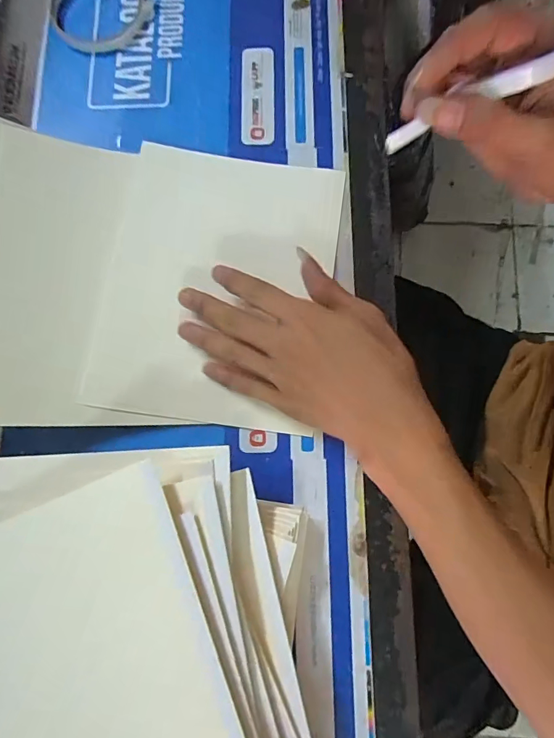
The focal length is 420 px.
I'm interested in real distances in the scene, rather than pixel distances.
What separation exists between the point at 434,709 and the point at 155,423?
0.456 metres

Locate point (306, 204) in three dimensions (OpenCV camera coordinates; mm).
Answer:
(24, -130, 337)

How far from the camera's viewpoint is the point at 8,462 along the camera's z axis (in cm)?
28.4

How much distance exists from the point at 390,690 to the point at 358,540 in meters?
0.094

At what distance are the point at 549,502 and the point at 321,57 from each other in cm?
44.5

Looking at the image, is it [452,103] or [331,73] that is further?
[331,73]

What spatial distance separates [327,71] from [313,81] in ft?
0.052

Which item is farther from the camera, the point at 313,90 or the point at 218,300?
the point at 313,90

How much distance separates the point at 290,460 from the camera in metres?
0.297

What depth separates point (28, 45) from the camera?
39.0 centimetres

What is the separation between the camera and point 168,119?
0.362m

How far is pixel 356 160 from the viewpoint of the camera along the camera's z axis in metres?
0.341

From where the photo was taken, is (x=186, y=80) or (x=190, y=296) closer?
(x=190, y=296)

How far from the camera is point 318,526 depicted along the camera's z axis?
28.7cm

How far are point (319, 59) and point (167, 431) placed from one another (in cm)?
33.3

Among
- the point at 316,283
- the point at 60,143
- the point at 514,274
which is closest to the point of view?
the point at 316,283

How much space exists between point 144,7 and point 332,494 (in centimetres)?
44.4

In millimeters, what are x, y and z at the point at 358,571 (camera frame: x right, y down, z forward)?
(55, 136, 280)

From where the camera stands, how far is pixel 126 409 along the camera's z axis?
0.991 ft

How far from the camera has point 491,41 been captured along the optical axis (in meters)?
0.212

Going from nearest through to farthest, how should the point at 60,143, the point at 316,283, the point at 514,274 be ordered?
the point at 316,283 < the point at 60,143 < the point at 514,274

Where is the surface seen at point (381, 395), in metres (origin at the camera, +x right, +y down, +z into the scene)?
(0.061, 0.015, 0.244)

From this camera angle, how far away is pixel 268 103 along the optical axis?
1.165 feet
